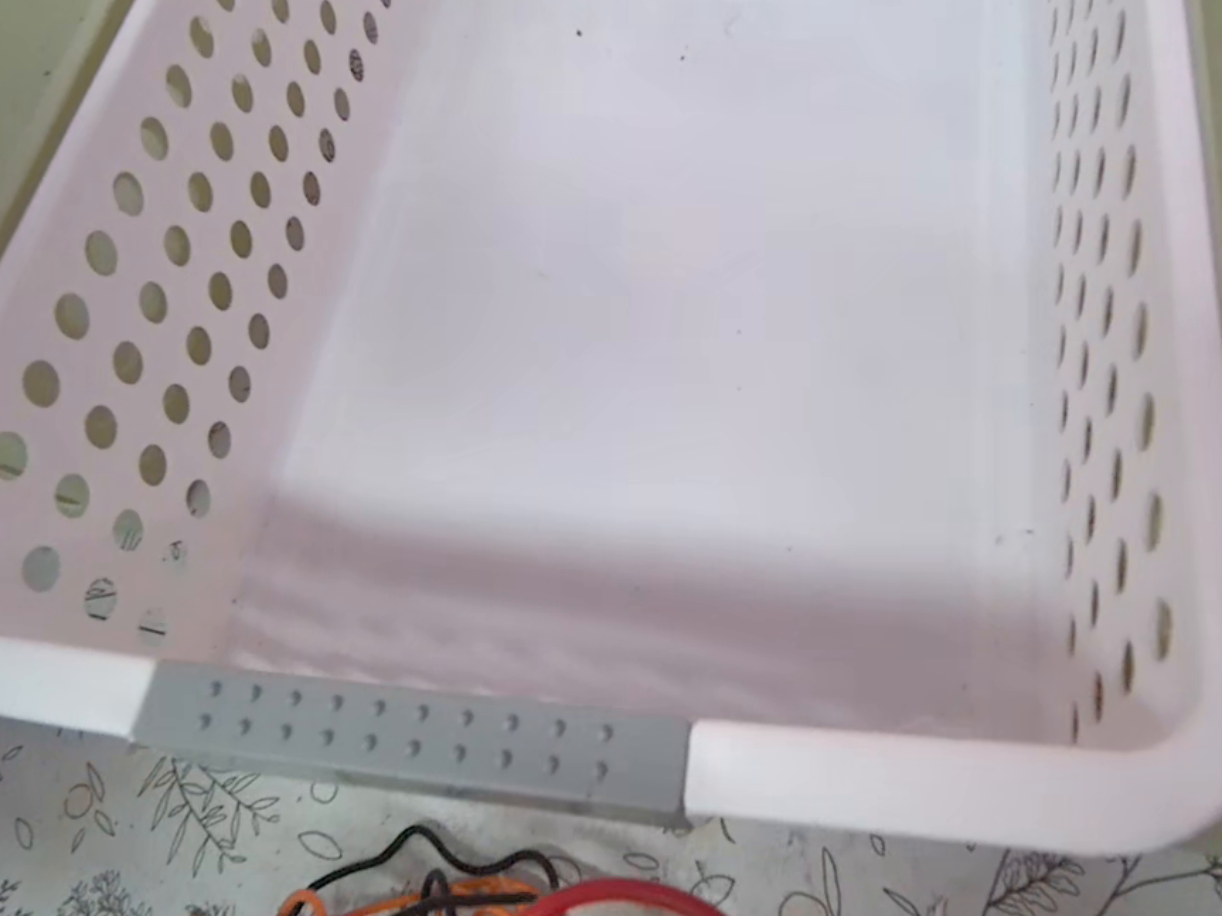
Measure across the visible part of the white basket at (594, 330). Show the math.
Actual span ≈ 21.1 cm
Edge pixels: (6, 255), (1214, 255)
Span in the image = 1214 − 6 = 1208 px
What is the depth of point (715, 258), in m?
0.25
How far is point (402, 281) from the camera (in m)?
0.27
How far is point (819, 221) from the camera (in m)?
0.25
